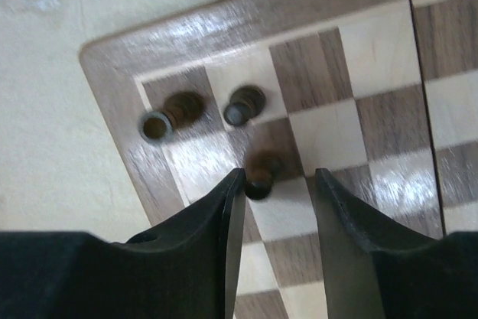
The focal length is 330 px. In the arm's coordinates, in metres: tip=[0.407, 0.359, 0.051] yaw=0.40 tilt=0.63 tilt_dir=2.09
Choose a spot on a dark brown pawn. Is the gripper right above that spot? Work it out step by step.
Dark brown pawn: at (179, 112)
Going straight down, the gripper lands at: (281, 170)
Gap right in the image ≈ -0.038 m
Gap up in the image ≈ 0.030 m
Image right, in the arm's axes = (cos(yaw), sin(yaw)) = (cos(0.40), sin(0.40)) = (0.921, 0.389)
Image up, in the arm's axes = (-sin(yaw), cos(yaw)) = (-0.389, 0.921)
Move = gap right × image right + gap up × image up = -0.038 × (0.921, 0.389) + 0.030 × (-0.389, 0.921) = (-0.047, 0.013) m
Target = tip + move = (0.407, 0.359) + (-0.047, 0.013) = (0.360, 0.372) m
Length of the move = √((-0.047)² + 0.013²) = 0.049 m
Lined up (within 0.02 m)? 0.049 ≥ 0.02, so no
